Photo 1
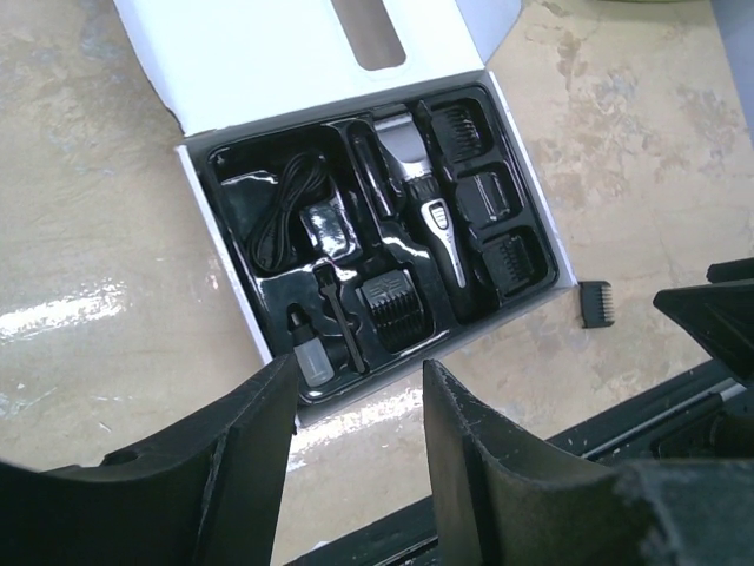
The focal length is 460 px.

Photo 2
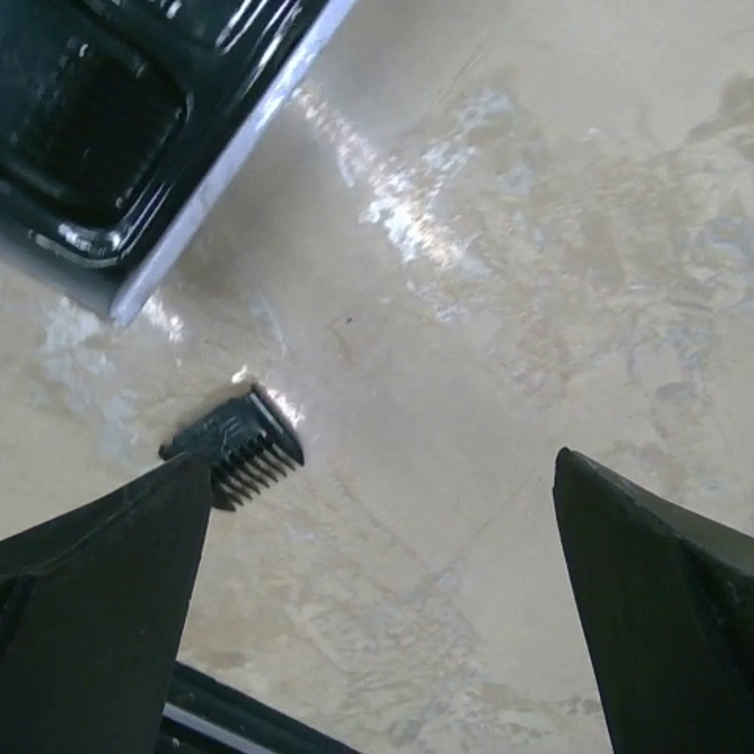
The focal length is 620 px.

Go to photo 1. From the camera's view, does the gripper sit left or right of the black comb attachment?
left
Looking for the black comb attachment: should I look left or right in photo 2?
left
